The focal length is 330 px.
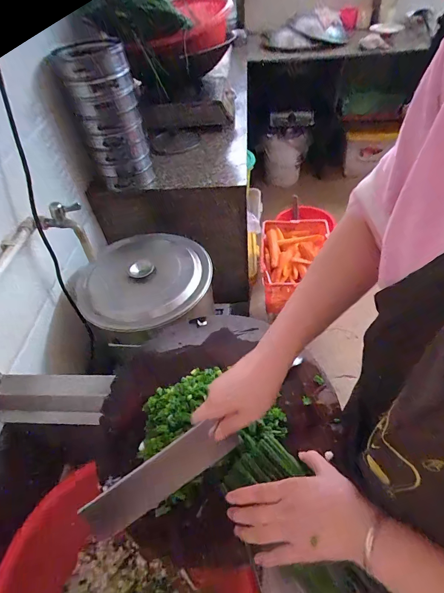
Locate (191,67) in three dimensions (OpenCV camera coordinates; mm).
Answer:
(-110, -816, 1173)

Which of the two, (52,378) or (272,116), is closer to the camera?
(52,378)

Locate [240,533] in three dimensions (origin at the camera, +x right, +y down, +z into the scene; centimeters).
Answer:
(2.0, 26.2, 36.4)

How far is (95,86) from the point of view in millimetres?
768

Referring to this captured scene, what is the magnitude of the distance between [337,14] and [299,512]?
7.802 ft

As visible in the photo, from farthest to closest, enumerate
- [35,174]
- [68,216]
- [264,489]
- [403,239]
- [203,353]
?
1. [35,174]
2. [68,216]
3. [203,353]
4. [264,489]
5. [403,239]

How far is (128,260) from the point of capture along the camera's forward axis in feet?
2.849

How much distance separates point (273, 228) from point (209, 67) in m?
0.685

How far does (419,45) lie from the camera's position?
6.054 feet

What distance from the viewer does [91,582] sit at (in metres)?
0.583

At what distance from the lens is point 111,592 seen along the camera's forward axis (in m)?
0.571

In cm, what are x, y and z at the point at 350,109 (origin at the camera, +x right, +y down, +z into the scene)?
(70.0, -101.7, 178.4)

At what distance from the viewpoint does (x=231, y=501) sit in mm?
386

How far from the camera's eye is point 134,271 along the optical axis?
824mm

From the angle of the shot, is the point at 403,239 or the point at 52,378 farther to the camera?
the point at 52,378

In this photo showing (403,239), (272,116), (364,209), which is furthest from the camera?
(272,116)

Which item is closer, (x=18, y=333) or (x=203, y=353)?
(x=203, y=353)

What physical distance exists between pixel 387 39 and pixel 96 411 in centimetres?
230.4

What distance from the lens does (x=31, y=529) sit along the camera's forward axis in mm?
551

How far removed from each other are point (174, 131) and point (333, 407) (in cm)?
97.1

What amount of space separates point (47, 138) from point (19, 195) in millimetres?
155

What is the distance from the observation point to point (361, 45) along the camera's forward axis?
1775 millimetres

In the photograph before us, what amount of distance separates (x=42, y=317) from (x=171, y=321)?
0.327 m
